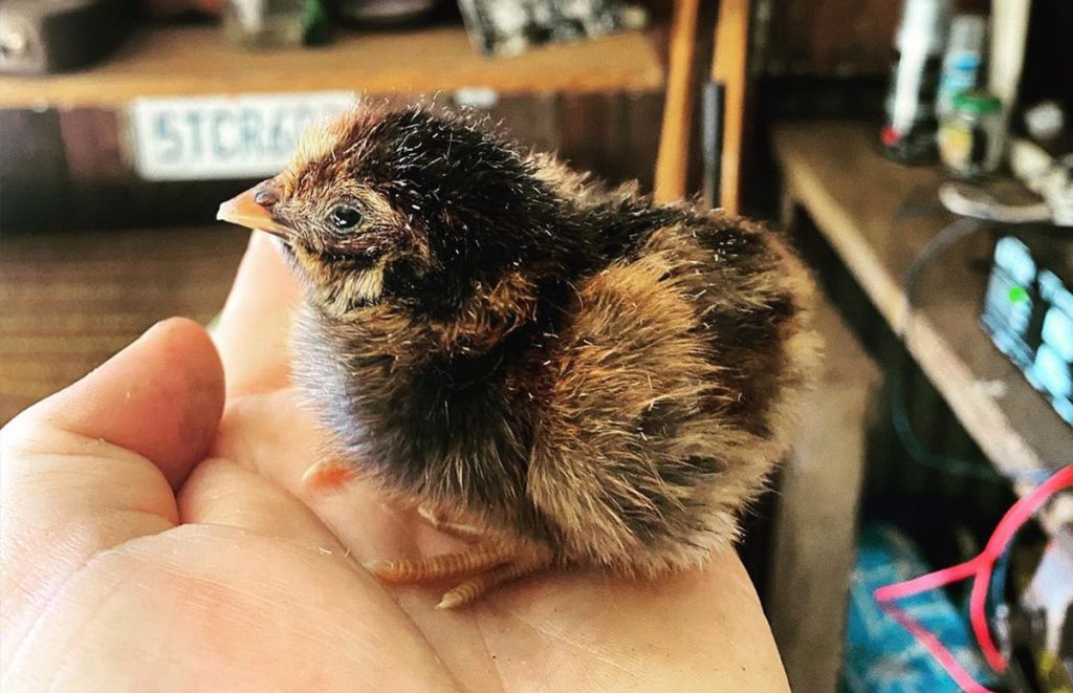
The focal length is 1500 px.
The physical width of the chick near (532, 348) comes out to 0.057 m.
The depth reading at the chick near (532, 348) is 0.192 m.
